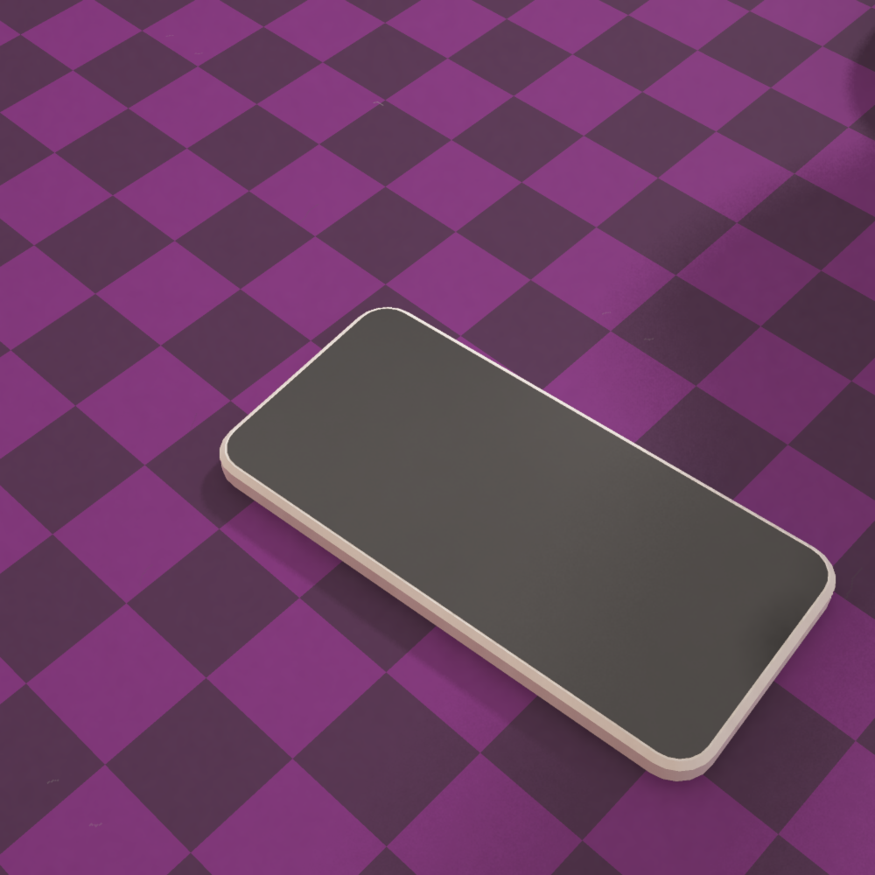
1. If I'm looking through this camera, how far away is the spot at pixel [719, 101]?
Roughly 43.7 cm from the viewpoint.
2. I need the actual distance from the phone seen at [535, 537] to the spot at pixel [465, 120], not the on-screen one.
Best guess: 16.4 cm.
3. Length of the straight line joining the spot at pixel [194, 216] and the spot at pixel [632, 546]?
approx 17.1 cm
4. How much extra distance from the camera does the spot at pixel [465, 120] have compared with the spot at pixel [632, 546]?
Estimated 11.0 cm.
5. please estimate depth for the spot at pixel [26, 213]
Close to 41.2 cm.
